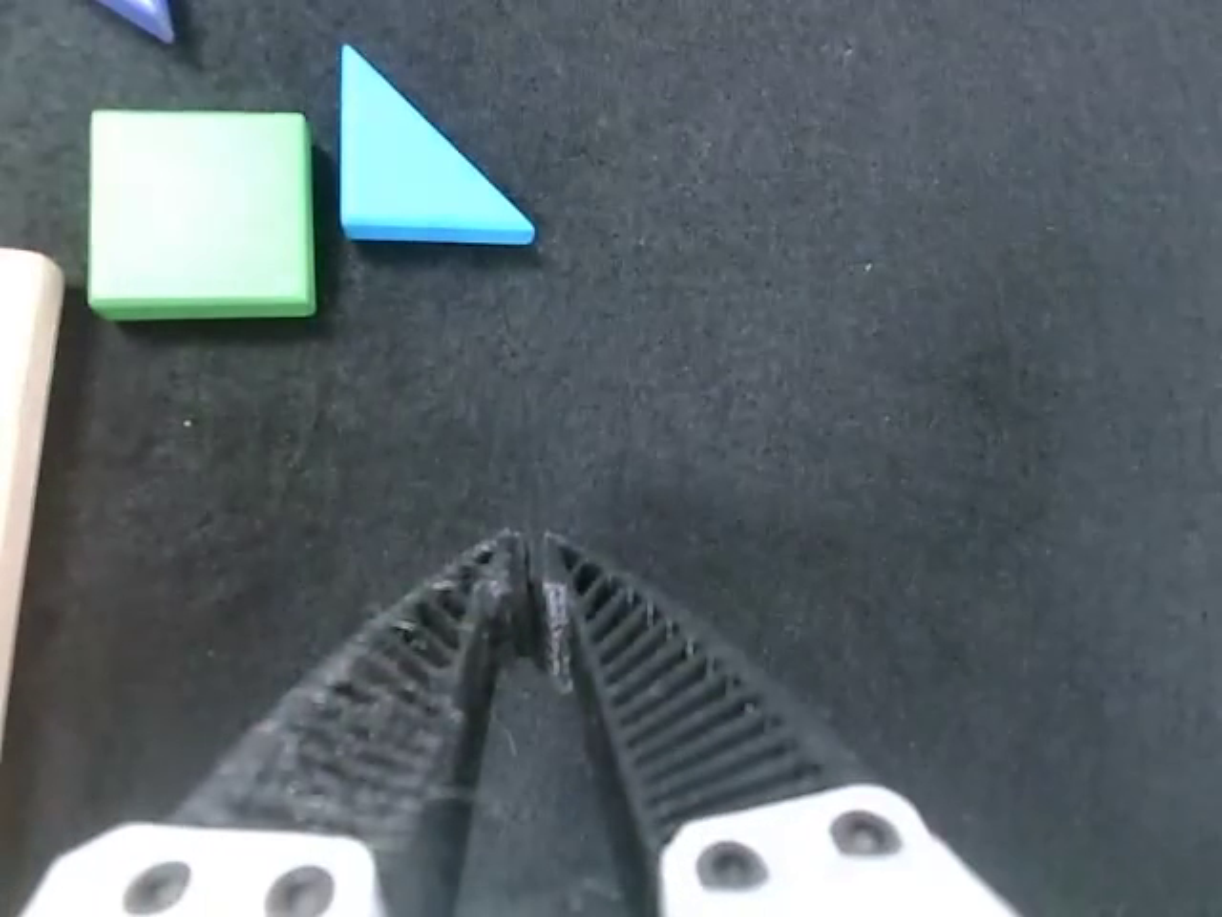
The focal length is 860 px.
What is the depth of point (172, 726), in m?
0.145
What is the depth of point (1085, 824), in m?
0.168
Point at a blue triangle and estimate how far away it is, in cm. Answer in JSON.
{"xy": [409, 190], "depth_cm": 15.8}
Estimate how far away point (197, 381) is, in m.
0.155
